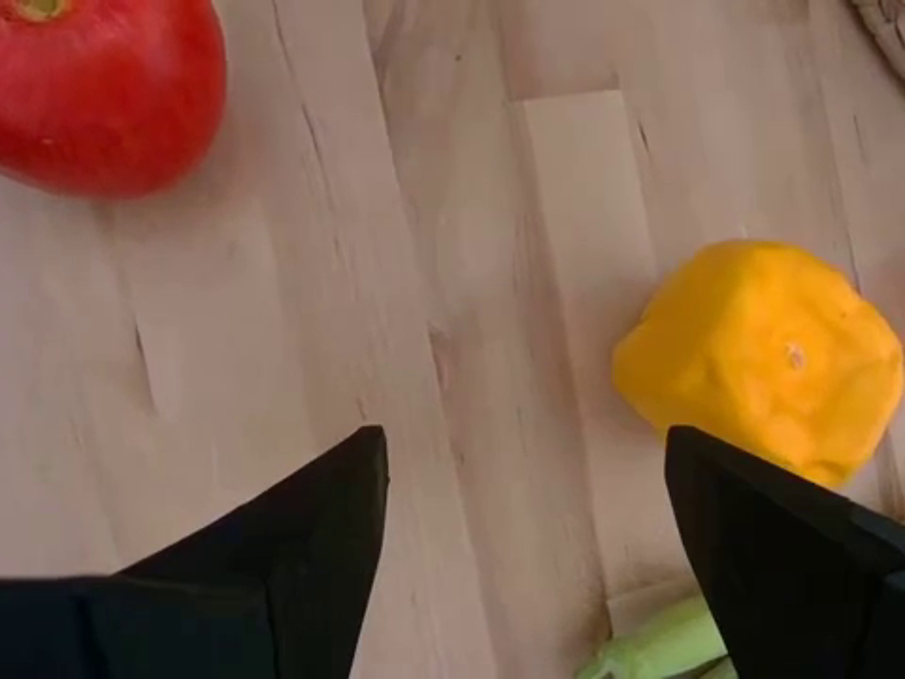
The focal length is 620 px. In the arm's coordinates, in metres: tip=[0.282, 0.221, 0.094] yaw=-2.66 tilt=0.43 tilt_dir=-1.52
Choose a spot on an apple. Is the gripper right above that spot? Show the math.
Apple: pixel (68, 85)
Going straight down, the gripper lands at: (451, 404)
Offset right in the picture ≈ -0.098 m
Offset up in the picture ≈ 0.077 m
Picture right, in the arm's axes = (cos(yaw), sin(yaw)) = (cos(-2.66), sin(-2.66)) = (-0.886, -0.463)
Picture up, in the arm's axes = (-sin(yaw), cos(yaw)) = (0.463, -0.886)
Move = offset right · picture right + offset up · picture up = -0.098 · (-0.886, -0.463) + 0.077 · (0.463, -0.886) = (0.122, -0.023) m
Target = tip + move = (0.282, 0.221) + (0.122, -0.023) = (0.404, 0.198) m
Length of the move = √(0.122² + (-0.023)²) = 0.124 m
Lined up (within 0.02 m)? 0.124 ≥ 0.02, so no
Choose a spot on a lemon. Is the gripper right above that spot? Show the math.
Lemon: pixel (756, 359)
Going straight down, the gripper lands at: (451, 404)
Offset right in the picture ≈ 0.072 m
Offset up in the picture ≈ 0.017 m
Picture right, in the arm's axes = (cos(yaw), sin(yaw)) = (cos(-2.66), sin(-2.66)) = (-0.886, -0.463)
Picture up, in the arm's axes = (-sin(yaw), cos(yaw)) = (0.463, -0.886)
Move = offset right · picture right + offset up · picture up = 0.072 · (-0.886, -0.463) + 0.017 · (0.463, -0.886) = (-0.056, -0.048) m
Target = tip + move = (0.282, 0.221) + (-0.056, -0.048) = (0.226, 0.173) m
Length of the move = √((-0.056)² + (-0.048)²) = 0.074 m
Lined up (within 0.02 m)? 0.074 ≥ 0.02, so no
